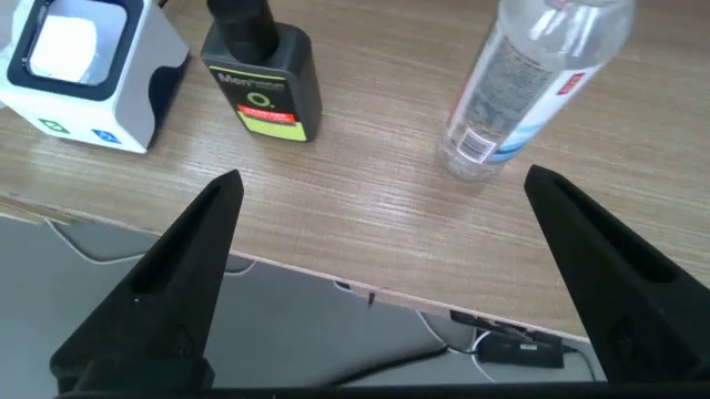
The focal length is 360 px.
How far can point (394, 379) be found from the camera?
35.35 inches

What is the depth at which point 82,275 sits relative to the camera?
0.956 m

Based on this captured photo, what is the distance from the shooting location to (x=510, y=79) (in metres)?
0.176

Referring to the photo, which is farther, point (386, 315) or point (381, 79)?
point (386, 315)

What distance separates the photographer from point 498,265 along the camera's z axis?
0.270 m

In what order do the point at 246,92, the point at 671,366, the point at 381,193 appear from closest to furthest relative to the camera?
the point at 671,366 < the point at 246,92 < the point at 381,193

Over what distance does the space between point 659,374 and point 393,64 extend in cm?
29.8

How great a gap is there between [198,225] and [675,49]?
423 mm

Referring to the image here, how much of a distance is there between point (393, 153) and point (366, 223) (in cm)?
6.3

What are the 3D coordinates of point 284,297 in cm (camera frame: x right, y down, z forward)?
(-17.5, 25.9, 93.7)

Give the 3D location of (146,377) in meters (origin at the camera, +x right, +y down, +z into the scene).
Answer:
(-0.033, 0.029, 0.057)

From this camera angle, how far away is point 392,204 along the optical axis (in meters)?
0.285

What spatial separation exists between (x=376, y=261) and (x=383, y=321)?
708 mm

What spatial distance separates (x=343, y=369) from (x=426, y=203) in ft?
2.442

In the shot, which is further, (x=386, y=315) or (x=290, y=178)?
(x=386, y=315)

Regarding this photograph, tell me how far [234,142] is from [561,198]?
0.861 ft

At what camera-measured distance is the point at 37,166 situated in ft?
0.979

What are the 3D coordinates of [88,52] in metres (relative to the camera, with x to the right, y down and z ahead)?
(-0.192, -0.106, 0.260)

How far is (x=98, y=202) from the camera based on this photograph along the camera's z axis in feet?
0.948

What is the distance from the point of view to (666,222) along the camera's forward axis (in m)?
0.274

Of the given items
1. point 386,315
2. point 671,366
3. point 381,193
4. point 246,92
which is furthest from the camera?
point 386,315

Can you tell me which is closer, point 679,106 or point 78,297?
point 679,106

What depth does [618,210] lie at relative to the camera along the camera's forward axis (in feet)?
0.913
